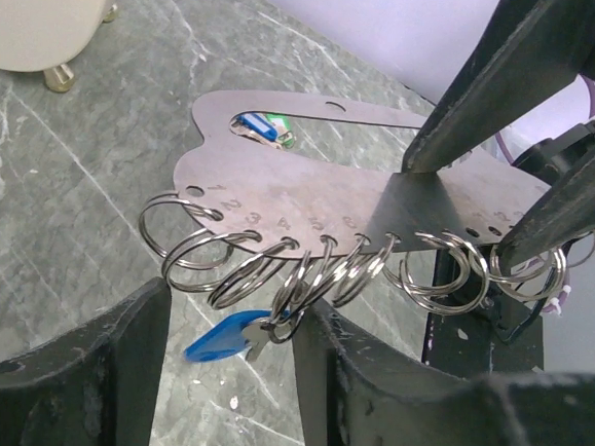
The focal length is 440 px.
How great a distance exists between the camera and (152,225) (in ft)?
1.11

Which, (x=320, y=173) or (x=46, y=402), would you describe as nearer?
(x=46, y=402)

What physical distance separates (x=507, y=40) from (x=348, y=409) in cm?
11.2

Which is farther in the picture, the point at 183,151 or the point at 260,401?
the point at 183,151

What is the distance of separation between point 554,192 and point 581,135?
33.1cm

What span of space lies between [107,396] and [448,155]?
0.12m

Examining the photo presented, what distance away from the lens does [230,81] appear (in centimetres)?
48.2

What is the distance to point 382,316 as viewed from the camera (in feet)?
1.29

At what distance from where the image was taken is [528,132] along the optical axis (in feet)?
2.14

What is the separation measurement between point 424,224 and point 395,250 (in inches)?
0.75

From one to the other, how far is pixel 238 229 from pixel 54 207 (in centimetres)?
27.3

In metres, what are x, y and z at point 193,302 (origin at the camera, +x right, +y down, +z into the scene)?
(-0.076, 0.058, 0.316)

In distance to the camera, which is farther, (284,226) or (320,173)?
(320,173)

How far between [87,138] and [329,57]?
0.36m

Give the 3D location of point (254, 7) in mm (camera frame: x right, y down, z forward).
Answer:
(-59, -288, 595)

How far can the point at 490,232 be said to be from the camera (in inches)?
5.19

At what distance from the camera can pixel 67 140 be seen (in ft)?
1.13

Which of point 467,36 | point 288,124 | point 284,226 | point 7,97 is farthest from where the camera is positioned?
point 467,36

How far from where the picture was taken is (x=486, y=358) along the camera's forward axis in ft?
1.36

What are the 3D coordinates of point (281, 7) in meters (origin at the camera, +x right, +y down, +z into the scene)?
(-0.026, -0.320, 0.667)

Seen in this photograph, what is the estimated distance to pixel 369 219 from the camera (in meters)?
0.11

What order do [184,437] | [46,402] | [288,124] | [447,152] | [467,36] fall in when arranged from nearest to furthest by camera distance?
[46,402] → [447,152] → [184,437] → [288,124] → [467,36]

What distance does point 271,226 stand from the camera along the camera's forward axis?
0.10 meters
